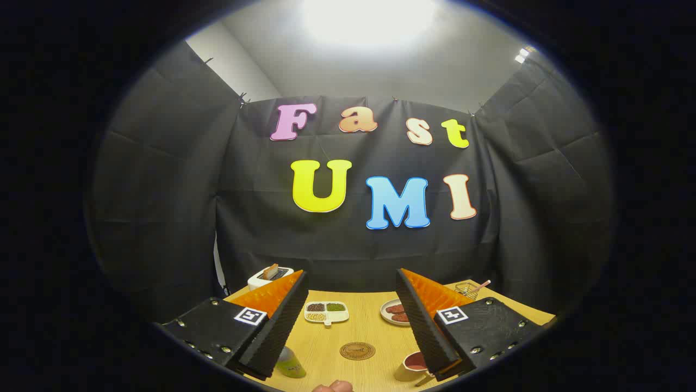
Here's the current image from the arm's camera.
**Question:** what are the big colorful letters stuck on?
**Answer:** the black cloth backdrop

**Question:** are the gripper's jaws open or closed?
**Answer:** the jaws are open, with a gap between them.

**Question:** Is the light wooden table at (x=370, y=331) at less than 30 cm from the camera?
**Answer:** No

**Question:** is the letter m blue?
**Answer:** yes, the m is blue.

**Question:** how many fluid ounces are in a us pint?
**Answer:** 16 fluid ounces

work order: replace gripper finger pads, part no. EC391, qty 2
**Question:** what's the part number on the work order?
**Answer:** the part number is EC391.

